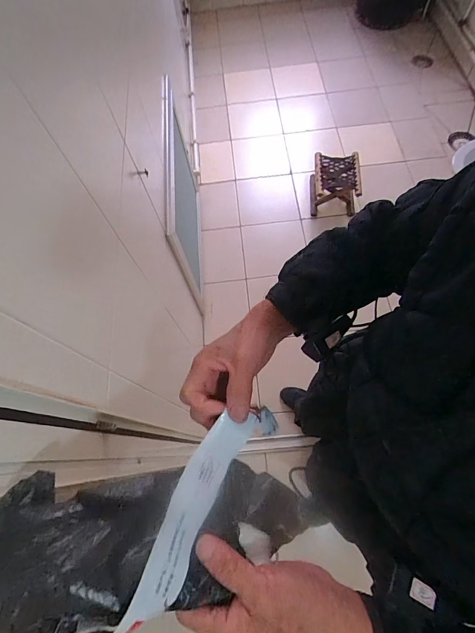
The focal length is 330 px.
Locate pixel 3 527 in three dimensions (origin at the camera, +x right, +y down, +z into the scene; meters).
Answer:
(-0.172, 0.155, 0.240)

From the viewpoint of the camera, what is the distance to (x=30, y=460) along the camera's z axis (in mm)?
309

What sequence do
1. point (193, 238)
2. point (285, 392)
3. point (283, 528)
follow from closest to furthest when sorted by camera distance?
point (283, 528) → point (285, 392) → point (193, 238)

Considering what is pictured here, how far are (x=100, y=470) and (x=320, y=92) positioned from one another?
2.410m

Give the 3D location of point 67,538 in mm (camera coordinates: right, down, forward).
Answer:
(-125, 162, 238)

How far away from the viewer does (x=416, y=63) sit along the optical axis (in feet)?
6.463

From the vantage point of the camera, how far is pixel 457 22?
1868 millimetres

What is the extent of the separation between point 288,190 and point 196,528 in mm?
1828

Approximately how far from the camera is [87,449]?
413 mm

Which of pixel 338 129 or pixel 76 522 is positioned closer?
pixel 76 522

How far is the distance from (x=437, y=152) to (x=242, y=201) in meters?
1.140

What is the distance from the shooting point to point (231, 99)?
240.2cm

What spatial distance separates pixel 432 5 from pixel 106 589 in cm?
301.6

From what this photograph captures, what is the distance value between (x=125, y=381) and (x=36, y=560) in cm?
35.3

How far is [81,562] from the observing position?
0.762 ft

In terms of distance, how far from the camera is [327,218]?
1765mm

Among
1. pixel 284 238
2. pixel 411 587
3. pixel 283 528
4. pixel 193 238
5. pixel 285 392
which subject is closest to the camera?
pixel 411 587

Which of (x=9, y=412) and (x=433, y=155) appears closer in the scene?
(x=9, y=412)

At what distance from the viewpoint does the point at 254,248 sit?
1.792 metres

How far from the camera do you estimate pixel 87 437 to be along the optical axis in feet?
1.361

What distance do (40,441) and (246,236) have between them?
5.272 ft

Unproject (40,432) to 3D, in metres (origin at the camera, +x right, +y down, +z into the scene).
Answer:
(-0.196, 0.115, 0.325)

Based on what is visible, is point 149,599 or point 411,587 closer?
point 149,599
